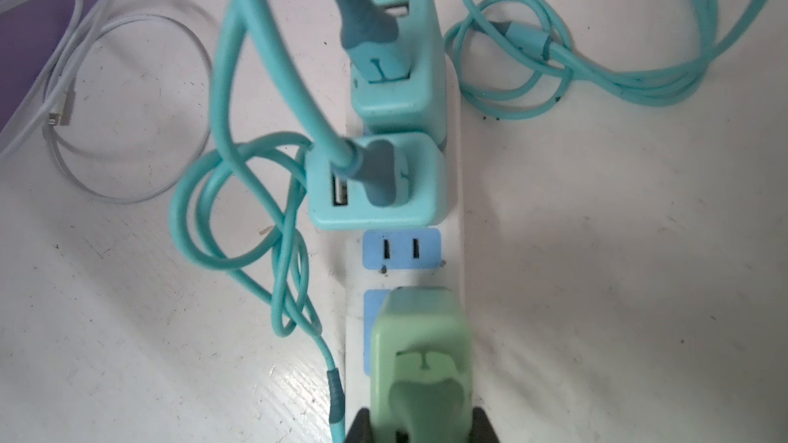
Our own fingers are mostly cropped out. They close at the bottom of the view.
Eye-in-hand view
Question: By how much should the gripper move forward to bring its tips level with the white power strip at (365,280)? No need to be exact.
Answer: 57 mm

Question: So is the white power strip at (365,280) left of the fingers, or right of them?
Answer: left

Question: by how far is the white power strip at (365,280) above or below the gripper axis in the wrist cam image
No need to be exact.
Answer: 8 mm up

